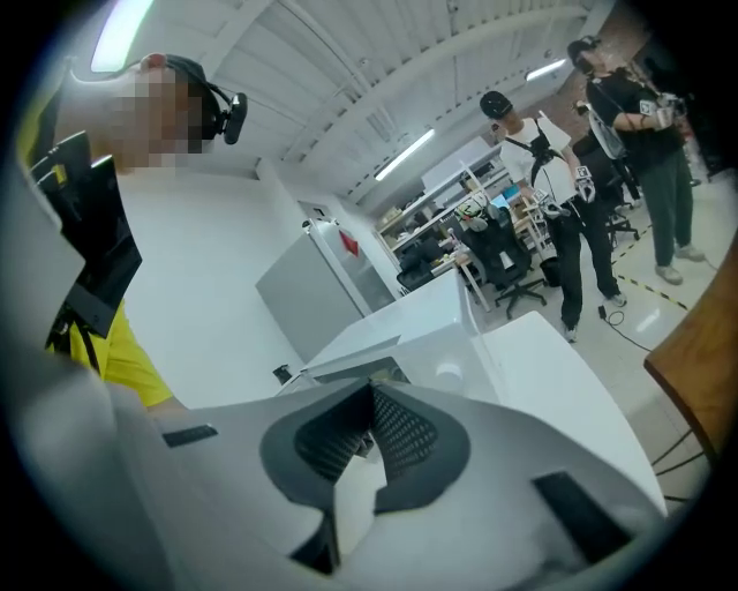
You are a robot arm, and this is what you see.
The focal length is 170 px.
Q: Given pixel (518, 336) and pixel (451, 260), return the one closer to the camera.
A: pixel (518, 336)
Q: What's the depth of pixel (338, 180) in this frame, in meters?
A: 2.8
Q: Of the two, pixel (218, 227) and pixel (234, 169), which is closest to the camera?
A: pixel (218, 227)
